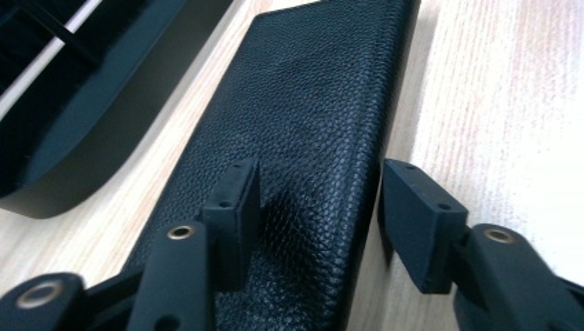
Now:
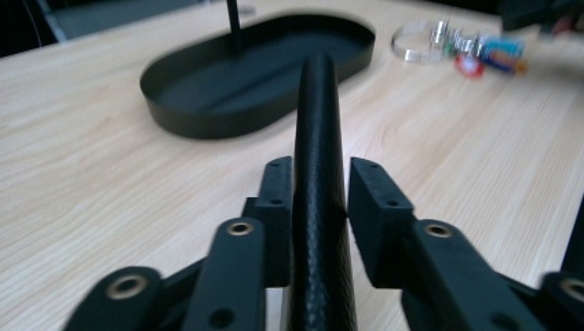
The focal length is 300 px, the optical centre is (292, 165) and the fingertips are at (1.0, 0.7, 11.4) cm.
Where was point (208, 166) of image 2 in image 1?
[77, 243]
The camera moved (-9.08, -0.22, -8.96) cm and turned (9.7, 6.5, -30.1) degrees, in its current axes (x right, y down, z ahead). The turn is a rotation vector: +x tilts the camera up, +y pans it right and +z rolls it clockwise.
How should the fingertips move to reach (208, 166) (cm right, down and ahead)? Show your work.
Match in image 1: (77, 243)
Lens distortion: small
Corrected for the turn = (77, 243) rotated by (-9.7, -6.5, 30.1) degrees = (-11, 161)
Disparity in x = -11 - 208 = -219 px
Pixels from centre = -11 - 292 = -303 px
Depth = (focal length * move right - pixels from centre * move ahead) / disparity = (300 * (-9.08) - (-303) * (-8.96)) / (-219) = (-2724 - 2714.88) / (-219) = -5438.88 / (-219) = 24.8 cm
Right of the camera = (x - centre x) * depth / focal length = (208 - 292) * 24.8 / 300 = -6.9 cm
Down from the camera = (y - centre y) * depth / focal length = (166 - 165) * 24.8 / 300 = 0.1 cm
Offset = (right, down, depth) - fingertips = (-6.9, 0.1, 24.8) - (1.0, 0.7, 11.4) = (-7.9, -0.6, 13.4) cm
Is that point where the fingertips would close? no
